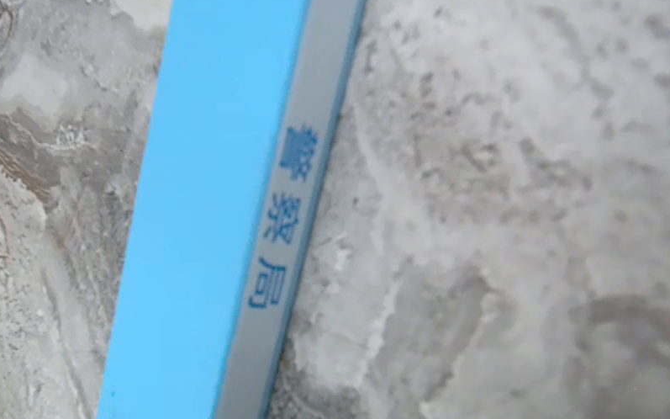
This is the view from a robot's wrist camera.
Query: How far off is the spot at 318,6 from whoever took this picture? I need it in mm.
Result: 83 mm
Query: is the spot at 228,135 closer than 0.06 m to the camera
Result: no
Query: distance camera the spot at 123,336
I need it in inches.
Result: 3.6 in
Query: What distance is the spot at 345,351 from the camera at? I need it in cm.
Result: 8.7 cm
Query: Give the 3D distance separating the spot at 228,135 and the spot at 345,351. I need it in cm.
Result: 3.5 cm
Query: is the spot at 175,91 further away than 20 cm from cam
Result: no
